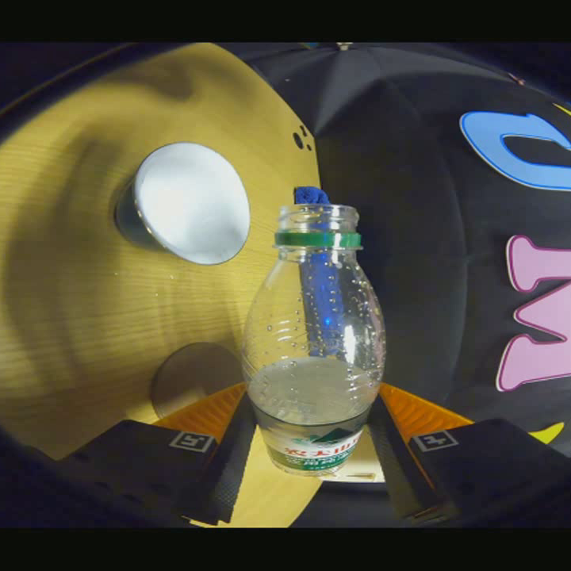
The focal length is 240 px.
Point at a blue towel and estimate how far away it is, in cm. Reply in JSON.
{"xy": [319, 276], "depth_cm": 9.2}
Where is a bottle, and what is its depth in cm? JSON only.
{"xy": [315, 319], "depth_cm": 9.1}
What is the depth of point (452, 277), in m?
0.39
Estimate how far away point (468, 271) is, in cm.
36.7
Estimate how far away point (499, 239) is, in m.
0.32
